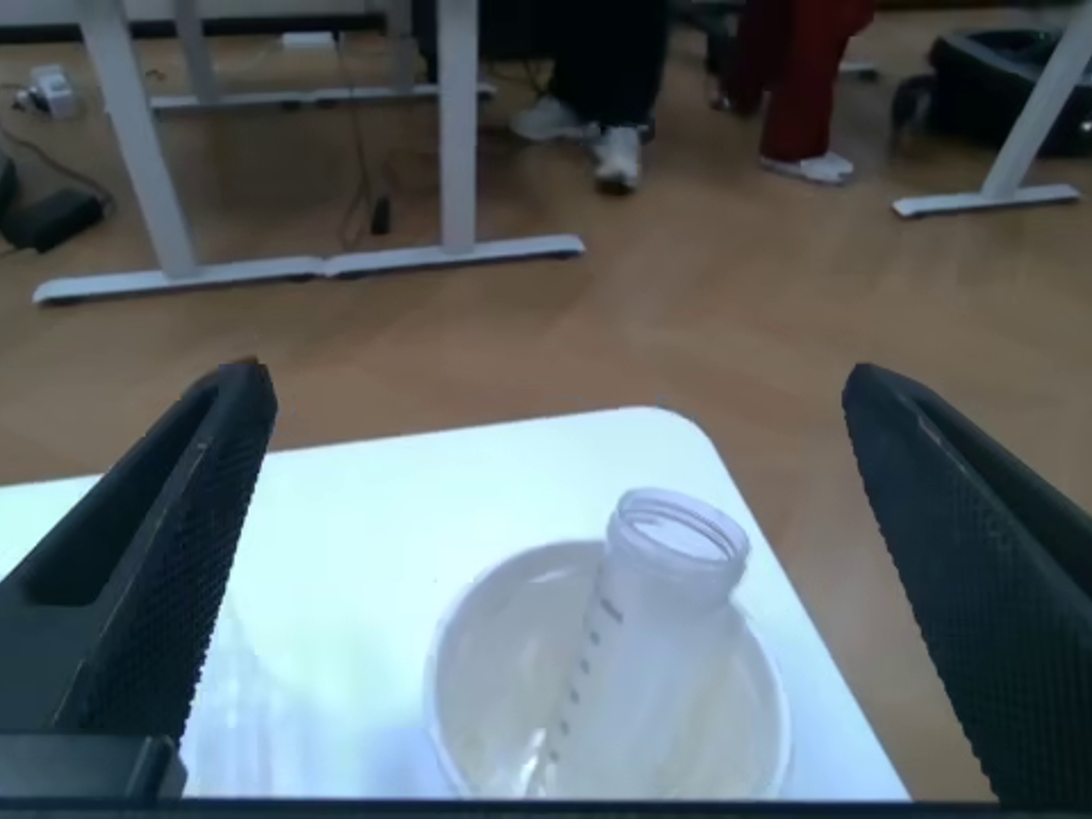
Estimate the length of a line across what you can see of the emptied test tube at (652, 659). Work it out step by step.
Actual size ~ 2.9 cm
Edge pixels: (583, 638), (705, 676)
Apparent size = sqrt((705 - 583)**2 + (676 - 638)**2) = 128 px
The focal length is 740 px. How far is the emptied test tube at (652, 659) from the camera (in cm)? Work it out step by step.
Distance from the camera = focal length * actual size / apparent size = 740 * 2.9 / 128 = 16.8 cm
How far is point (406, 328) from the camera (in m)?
1.520
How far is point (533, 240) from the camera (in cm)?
172.8
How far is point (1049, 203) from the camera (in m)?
1.999
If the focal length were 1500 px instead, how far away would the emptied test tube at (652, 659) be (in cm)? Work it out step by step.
Distance from the camera = focal length * actual size / apparent size = 1500 * 2.9 / 128 = 34.0 cm
